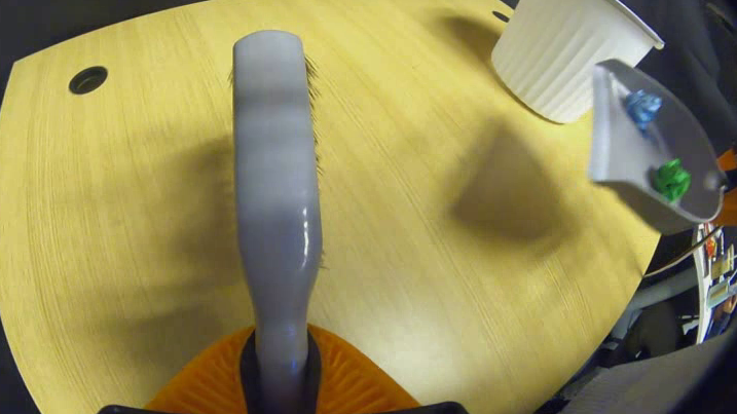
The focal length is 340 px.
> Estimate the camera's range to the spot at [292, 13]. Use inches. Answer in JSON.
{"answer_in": 11.1}
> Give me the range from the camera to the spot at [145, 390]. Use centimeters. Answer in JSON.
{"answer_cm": 12.2}
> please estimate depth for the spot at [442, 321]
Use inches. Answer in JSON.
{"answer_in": 7.6}
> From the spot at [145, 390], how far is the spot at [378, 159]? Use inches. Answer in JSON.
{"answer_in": 8.9}
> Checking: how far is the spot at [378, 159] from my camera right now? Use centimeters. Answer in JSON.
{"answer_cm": 22.8}
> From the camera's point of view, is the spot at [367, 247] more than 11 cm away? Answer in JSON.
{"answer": true}
